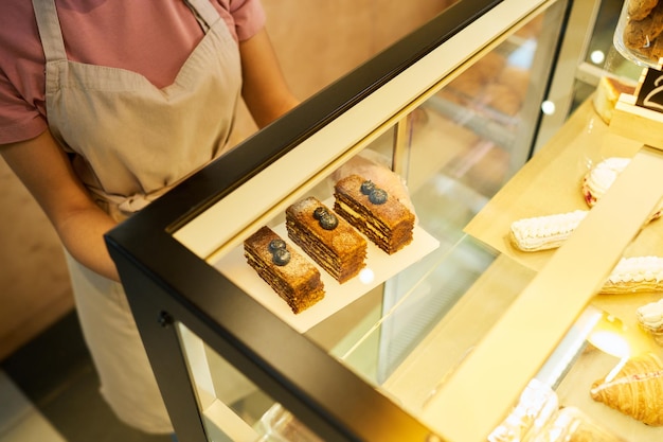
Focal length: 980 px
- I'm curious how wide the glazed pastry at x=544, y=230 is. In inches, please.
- That'd be about 1.8 in.
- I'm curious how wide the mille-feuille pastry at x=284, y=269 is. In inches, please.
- That'd be about 2.0 in.
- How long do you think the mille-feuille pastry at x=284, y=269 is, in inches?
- 4.3 in end to end.
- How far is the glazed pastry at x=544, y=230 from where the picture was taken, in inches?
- That's 51.5 in.
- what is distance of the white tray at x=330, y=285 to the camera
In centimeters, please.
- About 117.8 cm from the camera.
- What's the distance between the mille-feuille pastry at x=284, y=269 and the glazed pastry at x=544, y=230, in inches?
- They're about 14.9 in apart.
